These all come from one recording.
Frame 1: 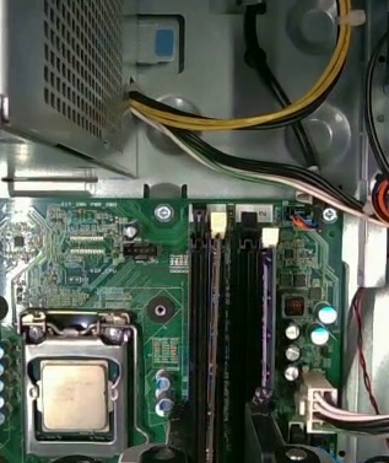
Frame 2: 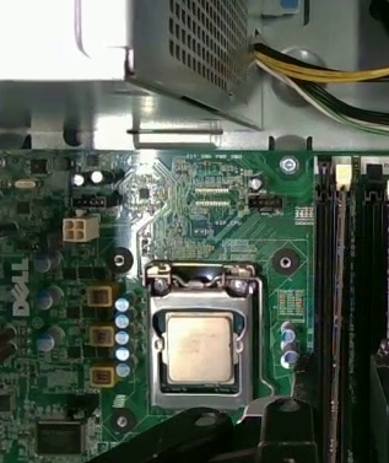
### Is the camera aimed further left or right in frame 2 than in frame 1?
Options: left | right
left

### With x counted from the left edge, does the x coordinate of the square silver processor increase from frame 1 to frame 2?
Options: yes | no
yes

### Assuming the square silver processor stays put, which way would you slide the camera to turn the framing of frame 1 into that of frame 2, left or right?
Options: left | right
left

